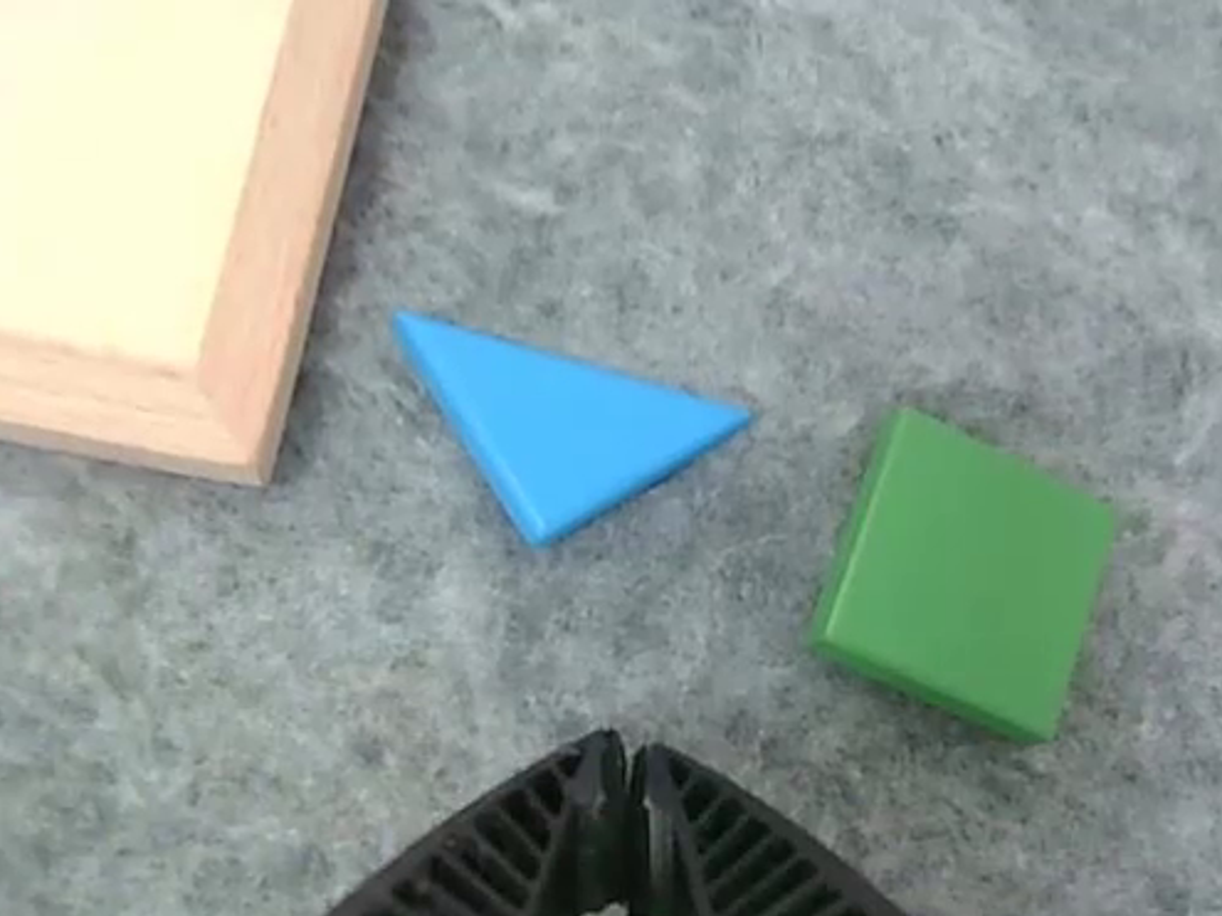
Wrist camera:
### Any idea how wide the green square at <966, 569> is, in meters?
about 0.036 m

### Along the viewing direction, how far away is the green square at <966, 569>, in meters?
about 0.152 m

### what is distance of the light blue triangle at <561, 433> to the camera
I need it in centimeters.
about 14.4 cm

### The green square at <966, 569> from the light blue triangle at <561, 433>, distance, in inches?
about 2.3 in

